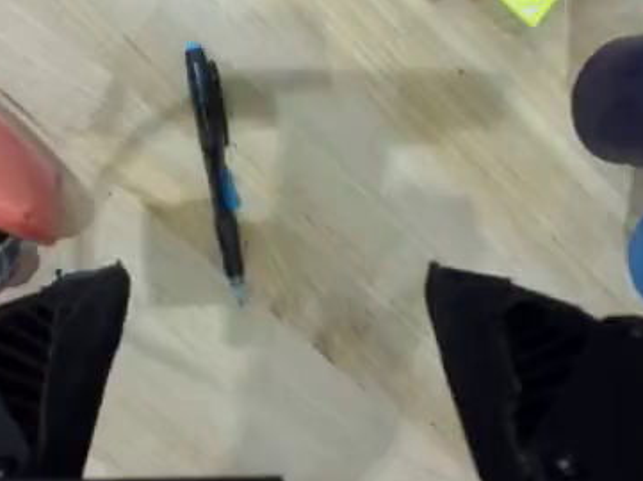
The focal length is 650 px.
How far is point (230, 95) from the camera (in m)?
0.360
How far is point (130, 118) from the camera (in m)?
0.357
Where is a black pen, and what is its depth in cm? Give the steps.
Position in the image: (203, 79)
Edge pixels: (198, 46), (244, 303)
Apparent size = √((244 − 198)² + (303 − 46)²) = 261 px
Real size ≈ 14.7 cm
Depth = focal length × real size / apparent size = 650 × 14.7 / 261 = 36.6 cm
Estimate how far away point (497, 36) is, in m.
0.370
